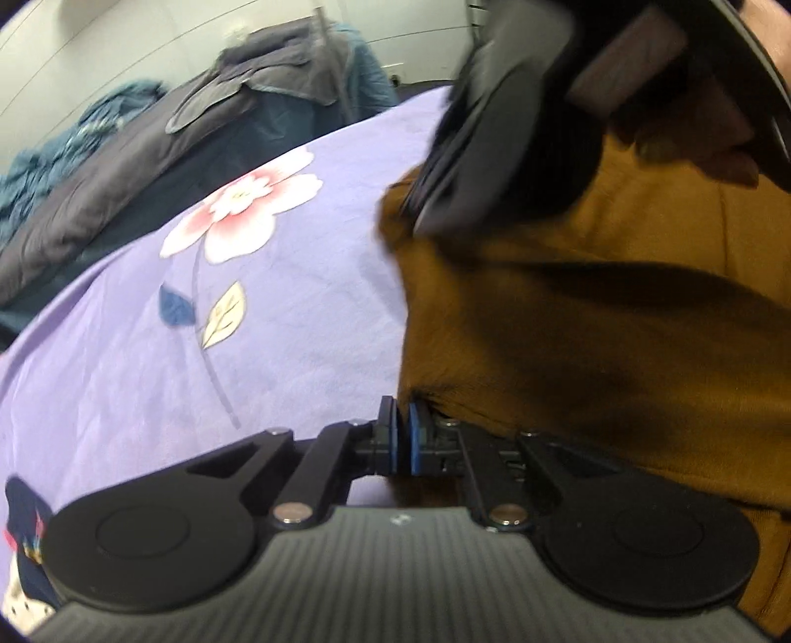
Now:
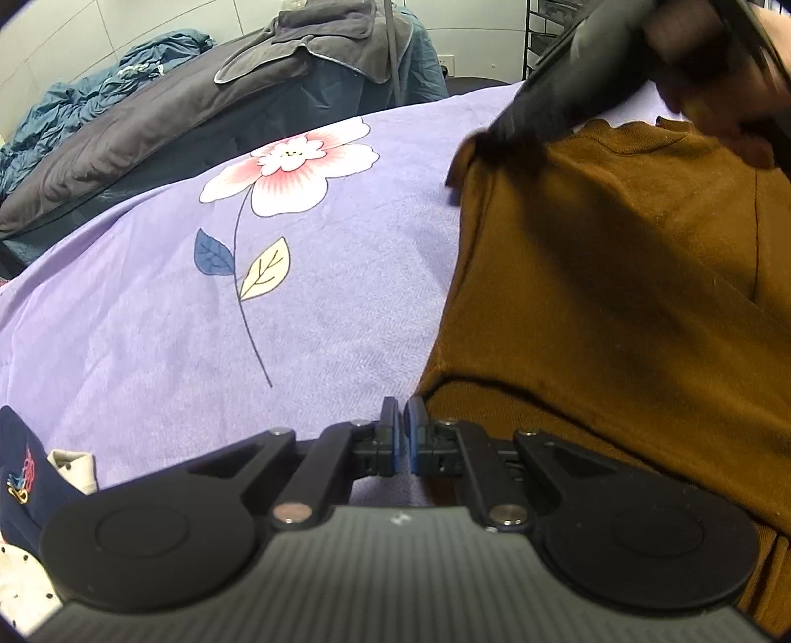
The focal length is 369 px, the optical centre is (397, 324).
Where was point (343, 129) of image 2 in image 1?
[287, 161]
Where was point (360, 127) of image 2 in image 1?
[304, 156]
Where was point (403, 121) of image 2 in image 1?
[342, 144]
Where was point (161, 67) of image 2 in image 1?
[119, 121]
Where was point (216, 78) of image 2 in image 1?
[169, 127]
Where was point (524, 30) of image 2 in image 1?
[468, 26]
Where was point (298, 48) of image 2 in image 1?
[241, 85]
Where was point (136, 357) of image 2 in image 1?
[120, 415]
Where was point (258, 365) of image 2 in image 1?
[224, 410]
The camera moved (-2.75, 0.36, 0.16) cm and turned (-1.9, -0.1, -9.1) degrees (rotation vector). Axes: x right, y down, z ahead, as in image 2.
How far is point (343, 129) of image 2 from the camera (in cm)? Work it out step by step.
Match in image 1: (287, 161)
Lens distortion: too large to triangulate
Depth by eye ≈ 31.3 cm
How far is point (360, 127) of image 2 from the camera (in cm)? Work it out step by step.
Match in image 1: (304, 156)
Lens distortion: too large to triangulate
Depth by eye ≈ 31.2 cm
